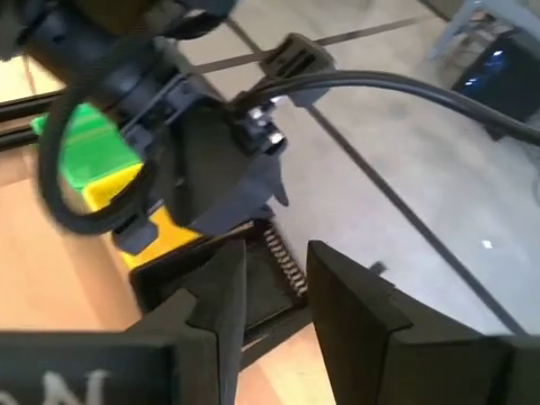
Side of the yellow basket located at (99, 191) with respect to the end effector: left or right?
left

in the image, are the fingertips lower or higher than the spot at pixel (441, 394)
higher

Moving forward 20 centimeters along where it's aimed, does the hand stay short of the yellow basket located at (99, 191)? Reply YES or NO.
YES

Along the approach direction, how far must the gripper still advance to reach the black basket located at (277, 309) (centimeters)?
approximately 25.0 centimeters

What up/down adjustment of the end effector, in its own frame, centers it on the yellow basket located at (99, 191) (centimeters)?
8.2 centimeters down

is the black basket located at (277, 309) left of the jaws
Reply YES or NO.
NO

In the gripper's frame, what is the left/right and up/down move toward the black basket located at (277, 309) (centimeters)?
3.8 centimeters right, 20.9 centimeters down

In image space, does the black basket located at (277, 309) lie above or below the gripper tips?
below

